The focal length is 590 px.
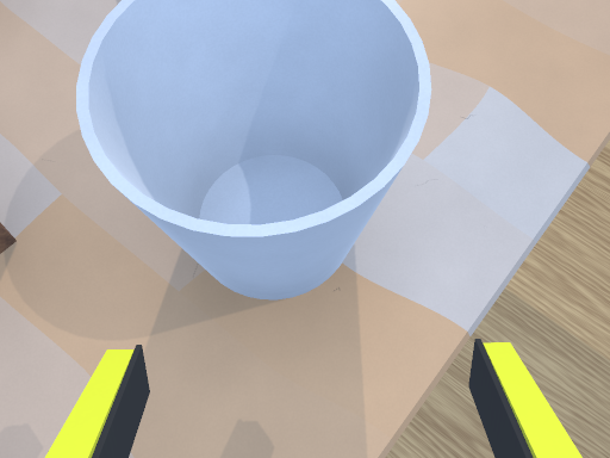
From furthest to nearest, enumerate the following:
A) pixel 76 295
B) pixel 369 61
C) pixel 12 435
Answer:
pixel 76 295
pixel 12 435
pixel 369 61

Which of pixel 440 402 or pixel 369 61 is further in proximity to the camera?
pixel 440 402

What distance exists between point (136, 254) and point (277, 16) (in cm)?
10.3

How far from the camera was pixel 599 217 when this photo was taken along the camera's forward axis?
3.496ft

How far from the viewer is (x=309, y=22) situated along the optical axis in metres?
0.183

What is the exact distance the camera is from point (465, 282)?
22.2 centimetres

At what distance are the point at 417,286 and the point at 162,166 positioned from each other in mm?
101

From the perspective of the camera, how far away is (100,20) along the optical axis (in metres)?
0.275

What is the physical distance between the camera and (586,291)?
3.311 feet

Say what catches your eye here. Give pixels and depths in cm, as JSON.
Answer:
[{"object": "cup", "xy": [255, 127], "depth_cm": 22.5}]

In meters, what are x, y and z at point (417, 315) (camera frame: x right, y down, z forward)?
(0.041, 0.031, 0.217)

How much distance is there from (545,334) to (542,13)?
80.8 centimetres

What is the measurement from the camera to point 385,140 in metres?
0.178

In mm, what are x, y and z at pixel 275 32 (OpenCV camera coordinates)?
(-9, -62, 190)

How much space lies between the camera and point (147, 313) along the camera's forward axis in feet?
0.714

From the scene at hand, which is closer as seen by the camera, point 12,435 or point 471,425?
point 12,435

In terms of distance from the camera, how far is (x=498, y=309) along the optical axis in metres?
0.997

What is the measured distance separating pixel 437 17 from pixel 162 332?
0.186 meters
